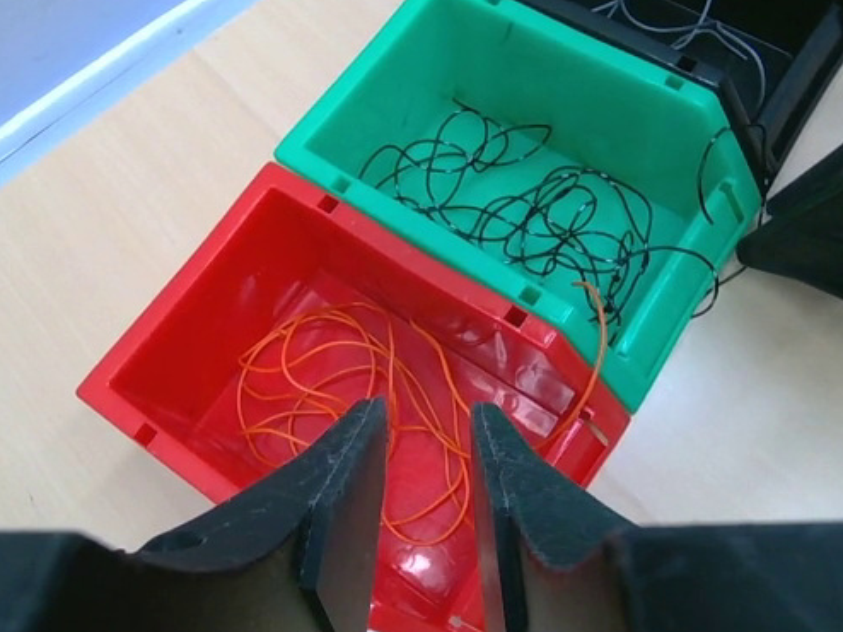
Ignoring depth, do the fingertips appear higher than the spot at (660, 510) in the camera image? yes
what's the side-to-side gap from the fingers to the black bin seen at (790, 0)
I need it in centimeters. 17.9 to the right
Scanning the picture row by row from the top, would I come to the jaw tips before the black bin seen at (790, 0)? no
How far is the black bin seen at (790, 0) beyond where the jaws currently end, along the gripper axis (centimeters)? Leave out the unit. 26.2
